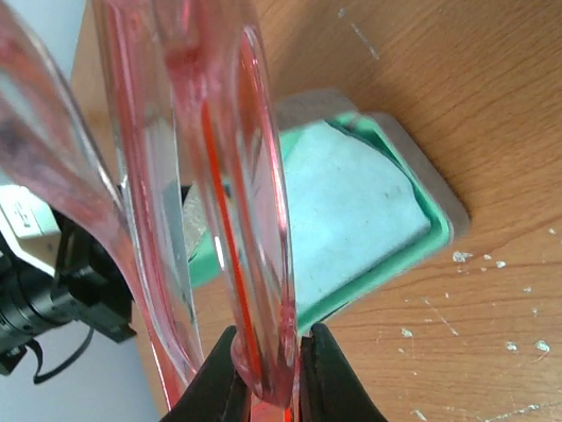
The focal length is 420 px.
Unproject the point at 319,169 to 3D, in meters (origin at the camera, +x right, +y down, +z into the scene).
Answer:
(0.019, -0.021, 0.206)

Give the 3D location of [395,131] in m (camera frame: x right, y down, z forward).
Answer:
(0.050, -0.035, 0.181)

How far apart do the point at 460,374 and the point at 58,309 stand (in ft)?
0.778

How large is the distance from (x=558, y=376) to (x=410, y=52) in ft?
0.457

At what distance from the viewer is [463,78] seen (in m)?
0.159

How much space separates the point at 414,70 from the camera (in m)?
0.174

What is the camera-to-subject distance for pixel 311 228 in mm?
223

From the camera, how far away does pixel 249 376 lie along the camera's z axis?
0.255 feet

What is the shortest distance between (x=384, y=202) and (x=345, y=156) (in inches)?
1.09

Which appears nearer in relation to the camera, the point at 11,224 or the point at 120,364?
the point at 11,224

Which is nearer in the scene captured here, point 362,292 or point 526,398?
point 526,398

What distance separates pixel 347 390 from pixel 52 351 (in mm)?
739

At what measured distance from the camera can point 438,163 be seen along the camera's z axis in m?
0.177

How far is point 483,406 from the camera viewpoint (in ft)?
0.621

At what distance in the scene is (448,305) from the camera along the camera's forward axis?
0.625 ft

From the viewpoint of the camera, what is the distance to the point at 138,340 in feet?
2.344

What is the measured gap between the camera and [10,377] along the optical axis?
63.3 centimetres

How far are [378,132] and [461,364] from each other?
0.112 meters

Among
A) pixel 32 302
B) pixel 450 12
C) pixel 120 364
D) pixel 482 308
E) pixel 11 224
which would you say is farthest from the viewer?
pixel 120 364

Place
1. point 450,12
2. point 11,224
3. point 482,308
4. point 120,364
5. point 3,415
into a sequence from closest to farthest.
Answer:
point 450,12
point 482,308
point 11,224
point 3,415
point 120,364

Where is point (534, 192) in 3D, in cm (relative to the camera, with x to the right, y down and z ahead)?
(9.1, -0.7, 15.0)

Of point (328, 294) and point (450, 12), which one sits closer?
point (450, 12)

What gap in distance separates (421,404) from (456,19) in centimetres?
18.3
